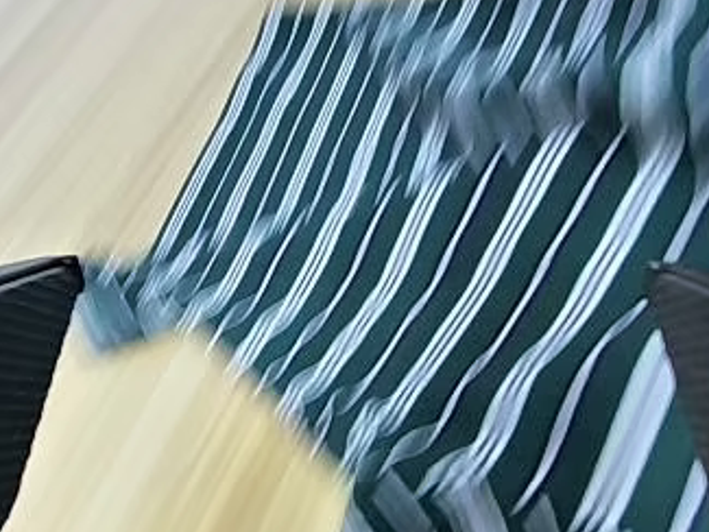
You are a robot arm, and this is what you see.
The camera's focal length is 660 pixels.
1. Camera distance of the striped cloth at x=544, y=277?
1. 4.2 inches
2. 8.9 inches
2
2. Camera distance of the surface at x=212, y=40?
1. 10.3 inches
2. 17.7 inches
2
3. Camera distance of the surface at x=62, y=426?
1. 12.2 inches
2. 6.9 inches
1
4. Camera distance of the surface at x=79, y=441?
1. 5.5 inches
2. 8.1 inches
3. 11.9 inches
3
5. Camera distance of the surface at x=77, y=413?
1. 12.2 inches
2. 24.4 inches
1
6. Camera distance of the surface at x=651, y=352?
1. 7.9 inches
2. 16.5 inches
1
